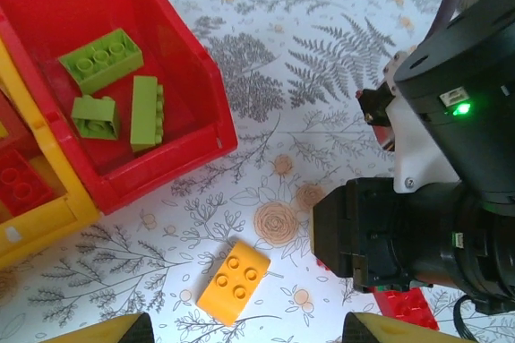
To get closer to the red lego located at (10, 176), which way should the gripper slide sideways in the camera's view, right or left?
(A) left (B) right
A
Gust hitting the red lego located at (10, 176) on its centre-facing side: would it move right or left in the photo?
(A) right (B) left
B
